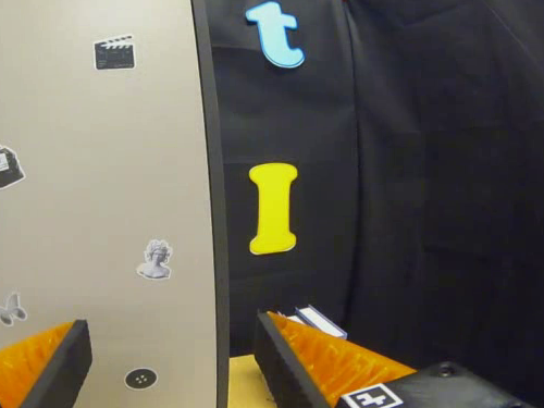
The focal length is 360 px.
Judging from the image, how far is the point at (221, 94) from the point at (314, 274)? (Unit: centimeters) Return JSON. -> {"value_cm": 72.4}
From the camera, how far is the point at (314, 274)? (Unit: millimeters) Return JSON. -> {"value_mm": 1163}
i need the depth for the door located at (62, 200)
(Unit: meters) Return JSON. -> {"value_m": 0.319}
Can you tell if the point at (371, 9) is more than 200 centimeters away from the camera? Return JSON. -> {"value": false}
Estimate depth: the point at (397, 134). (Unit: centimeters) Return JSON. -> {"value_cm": 105.8}
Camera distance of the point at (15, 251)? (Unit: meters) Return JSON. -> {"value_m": 0.303}
